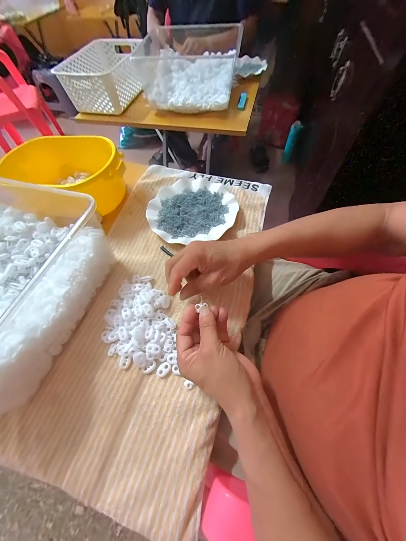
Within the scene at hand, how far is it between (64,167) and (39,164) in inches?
1.96

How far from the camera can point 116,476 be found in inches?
9.87

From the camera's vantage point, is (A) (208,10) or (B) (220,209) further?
(A) (208,10)

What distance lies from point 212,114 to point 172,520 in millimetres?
892

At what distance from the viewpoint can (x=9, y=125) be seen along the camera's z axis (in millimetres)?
1283

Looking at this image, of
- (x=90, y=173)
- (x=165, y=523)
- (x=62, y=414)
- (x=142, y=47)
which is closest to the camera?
(x=165, y=523)

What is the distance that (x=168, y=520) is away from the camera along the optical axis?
9.13 inches

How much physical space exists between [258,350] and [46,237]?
1.381 ft

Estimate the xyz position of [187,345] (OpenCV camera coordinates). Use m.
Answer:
(-0.021, 0.098, 0.268)

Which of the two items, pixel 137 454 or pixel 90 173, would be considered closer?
pixel 137 454

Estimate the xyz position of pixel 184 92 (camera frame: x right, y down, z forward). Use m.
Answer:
(-0.058, -0.566, 0.651)

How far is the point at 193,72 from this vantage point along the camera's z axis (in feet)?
2.29

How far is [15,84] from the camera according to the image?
4.325ft

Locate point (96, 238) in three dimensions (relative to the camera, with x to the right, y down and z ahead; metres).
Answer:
(-0.167, -0.050, 0.320)

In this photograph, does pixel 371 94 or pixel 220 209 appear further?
pixel 371 94

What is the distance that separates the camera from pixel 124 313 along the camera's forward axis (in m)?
0.33

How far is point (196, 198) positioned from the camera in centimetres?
45.6

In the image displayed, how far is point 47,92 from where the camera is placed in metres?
1.71

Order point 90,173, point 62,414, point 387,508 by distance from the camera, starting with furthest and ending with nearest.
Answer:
point 90,173 → point 62,414 → point 387,508

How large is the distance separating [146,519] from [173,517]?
3.1 cm

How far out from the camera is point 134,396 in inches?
11.49

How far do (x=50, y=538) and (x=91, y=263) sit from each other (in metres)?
0.86

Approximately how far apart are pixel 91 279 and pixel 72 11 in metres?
2.25
